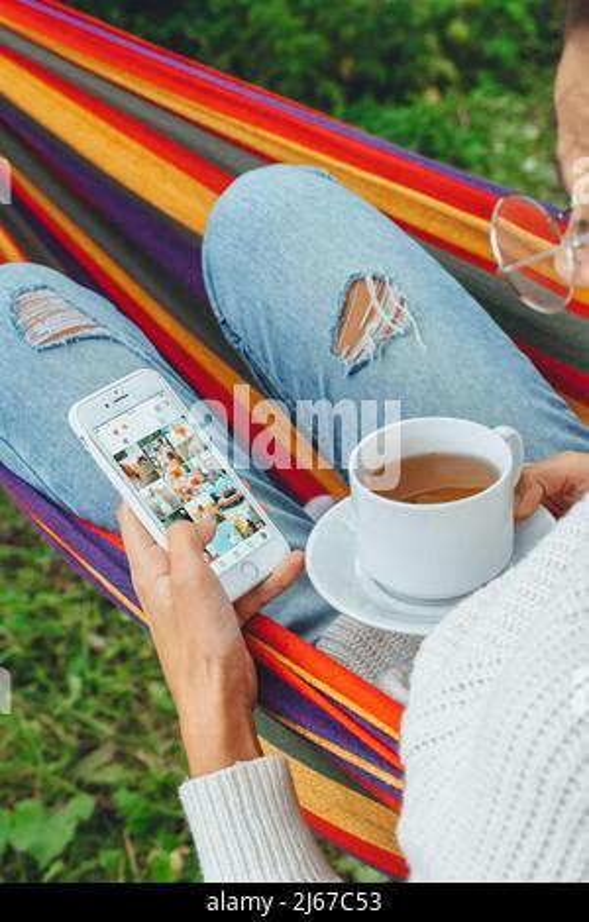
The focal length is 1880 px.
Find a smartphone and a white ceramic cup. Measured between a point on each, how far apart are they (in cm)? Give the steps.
Smartphone: at (177, 475), depth ≈ 105.8 cm
White ceramic cup: at (442, 526), depth ≈ 94.3 cm
Offset across the image ≈ 14.2 cm
Depth offset = 105.8 − 94.3 = 11.5 cm
Straight-line distance = √(offset across the image² + depth offset²) = √(14.2² + 11.5²) = 18.3 cm
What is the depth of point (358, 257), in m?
1.20
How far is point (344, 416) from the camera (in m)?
1.19
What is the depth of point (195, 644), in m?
0.97
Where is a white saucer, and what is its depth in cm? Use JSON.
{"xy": [370, 593], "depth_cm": 99.5}
